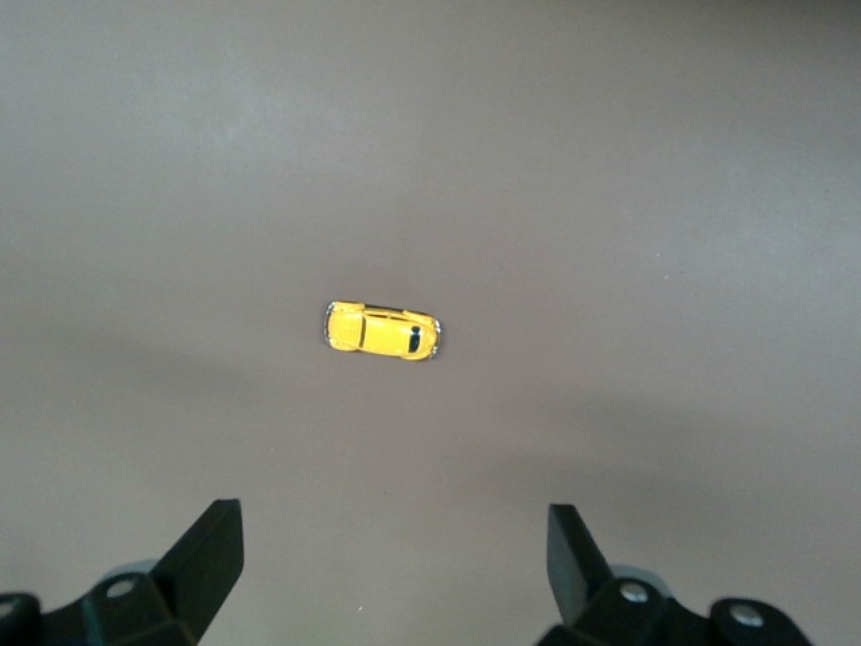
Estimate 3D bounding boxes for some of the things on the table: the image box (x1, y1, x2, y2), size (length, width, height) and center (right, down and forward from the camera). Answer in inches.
yellow toy car: [324, 301, 441, 361]; [4.4, 1.8, 1.4]; [-1.8, 0.2, 20.0] in

